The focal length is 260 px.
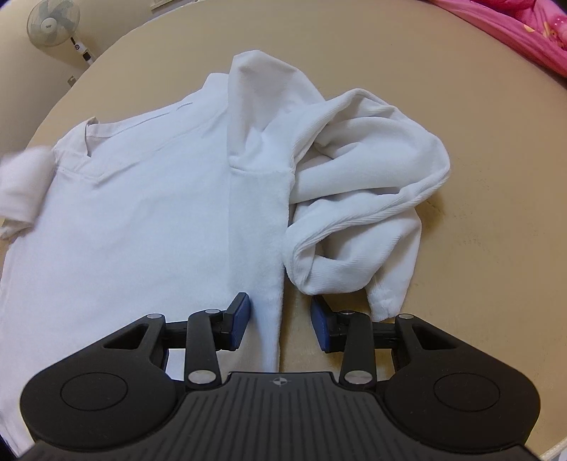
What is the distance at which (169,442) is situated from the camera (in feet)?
0.121

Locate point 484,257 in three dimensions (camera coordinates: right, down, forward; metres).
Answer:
(0.142, 0.011, 0.154)

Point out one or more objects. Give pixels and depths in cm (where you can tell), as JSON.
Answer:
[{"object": "pedestal fan", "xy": [53, 25]}, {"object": "beige counter", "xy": [478, 231], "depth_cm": 16.3}, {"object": "white shirt", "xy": [141, 212], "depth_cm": 20.1}, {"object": "cream wall", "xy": [21, 84]}, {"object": "beige table", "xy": [478, 248], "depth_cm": 15.8}]

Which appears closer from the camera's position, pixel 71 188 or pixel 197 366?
pixel 197 366

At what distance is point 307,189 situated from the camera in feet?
0.450

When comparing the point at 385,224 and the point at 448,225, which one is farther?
the point at 448,225

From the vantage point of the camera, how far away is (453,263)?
157mm

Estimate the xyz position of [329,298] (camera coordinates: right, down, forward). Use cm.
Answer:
(2.5, 3.3, 15.2)

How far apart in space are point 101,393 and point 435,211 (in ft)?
0.695

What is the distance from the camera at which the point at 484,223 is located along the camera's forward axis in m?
0.164

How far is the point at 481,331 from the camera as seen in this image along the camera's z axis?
133 millimetres

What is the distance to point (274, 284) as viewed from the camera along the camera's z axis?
0.452 feet

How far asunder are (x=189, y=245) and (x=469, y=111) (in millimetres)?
312

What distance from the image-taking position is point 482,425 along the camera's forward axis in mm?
35

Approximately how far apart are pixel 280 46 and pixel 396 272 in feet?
1.310

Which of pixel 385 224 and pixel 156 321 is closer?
pixel 156 321

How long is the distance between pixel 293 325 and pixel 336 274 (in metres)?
0.048

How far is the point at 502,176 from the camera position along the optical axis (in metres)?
0.179
